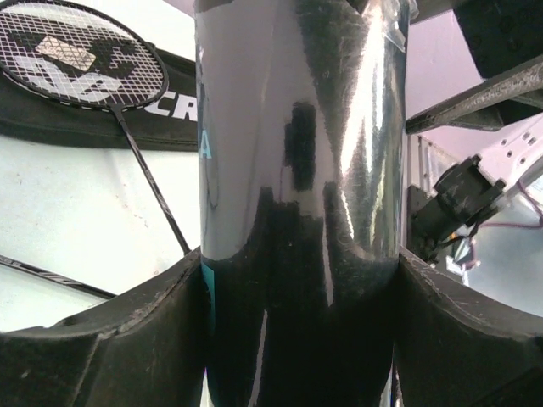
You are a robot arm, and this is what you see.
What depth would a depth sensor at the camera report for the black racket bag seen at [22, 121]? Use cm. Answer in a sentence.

The picture puts the black racket bag seen at [22, 121] at a depth of 39.7 centimetres.

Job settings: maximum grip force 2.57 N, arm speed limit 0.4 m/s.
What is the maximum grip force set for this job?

2.57 N

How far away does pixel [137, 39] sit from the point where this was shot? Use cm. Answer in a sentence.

The camera is separated from pixel [137, 39] by 57.4 centimetres.

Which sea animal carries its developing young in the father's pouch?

The seahorse

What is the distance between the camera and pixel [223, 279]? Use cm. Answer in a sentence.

The z-distance from the camera to pixel [223, 279] is 10.0 centimetres.

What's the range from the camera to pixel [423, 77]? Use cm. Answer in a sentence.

The distance from the camera to pixel [423, 77] is 73.0 centimetres.

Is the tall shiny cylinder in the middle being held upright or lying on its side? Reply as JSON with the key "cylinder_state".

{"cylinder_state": "upright"}

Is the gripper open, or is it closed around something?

It is closed around a shiny, dark cylindrical object.

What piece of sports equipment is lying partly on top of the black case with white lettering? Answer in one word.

Racket

